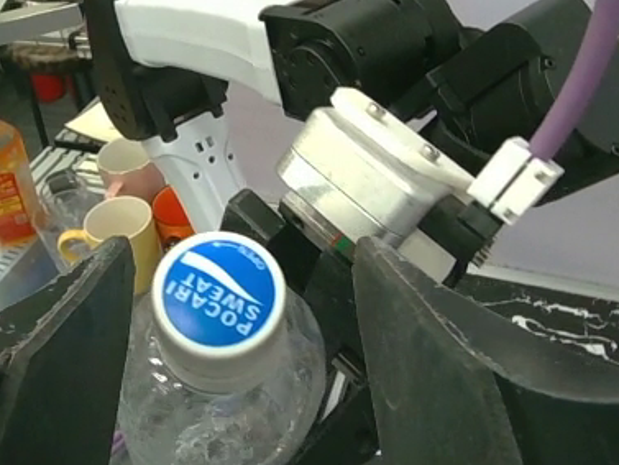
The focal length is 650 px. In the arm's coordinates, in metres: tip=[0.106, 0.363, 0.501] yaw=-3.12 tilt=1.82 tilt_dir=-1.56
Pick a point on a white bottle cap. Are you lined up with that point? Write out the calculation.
White bottle cap: at (220, 294)
Where the gripper would land if lowered vertically: (238, 245)
Gap right in the image ≈ -0.003 m
Gap up in the image ≈ -0.016 m
Image right, in the arm's axes = (cos(yaw), sin(yaw)) = (cos(-3.12), sin(-3.12)) = (-1.000, -0.022)
Image up, in the arm's axes = (-sin(yaw), cos(yaw)) = (0.022, -1.000)
Move = gap right * image right + gap up * image up = -0.003 * (-1.000, -0.022) + (-0.016) * (0.022, -1.000) = (0.003, 0.016) m
Goal = tip + move = (0.106, 0.363) + (0.003, 0.016) = (0.109, 0.379) m
Distance to move = sqrt(0.003^2 + 0.016^2) = 0.016 m
Lined up (within 0.02 m)? 0.016 < 0.02, so yes
